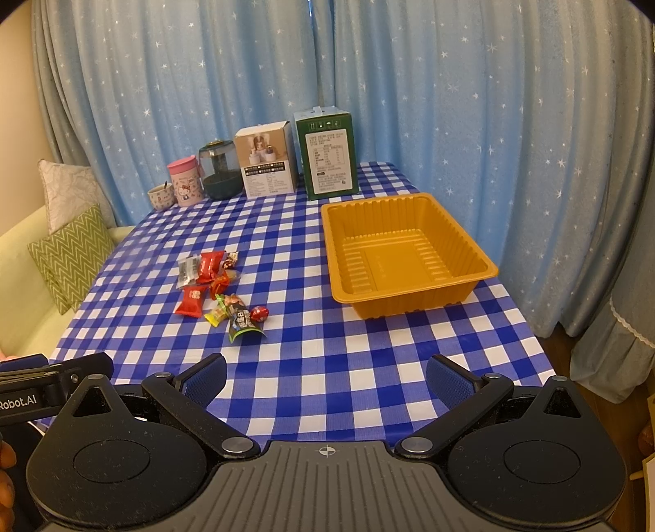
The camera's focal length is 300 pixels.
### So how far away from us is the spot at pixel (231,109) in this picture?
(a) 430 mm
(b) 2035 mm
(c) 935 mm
c

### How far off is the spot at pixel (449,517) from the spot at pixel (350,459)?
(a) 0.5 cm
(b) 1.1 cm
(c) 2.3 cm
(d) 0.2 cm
c

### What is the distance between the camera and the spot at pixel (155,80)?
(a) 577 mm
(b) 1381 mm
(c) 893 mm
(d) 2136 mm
c

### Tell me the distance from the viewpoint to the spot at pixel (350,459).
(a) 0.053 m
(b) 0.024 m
a

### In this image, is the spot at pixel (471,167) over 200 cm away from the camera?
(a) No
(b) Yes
a

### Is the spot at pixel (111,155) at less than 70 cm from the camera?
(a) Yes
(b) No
b

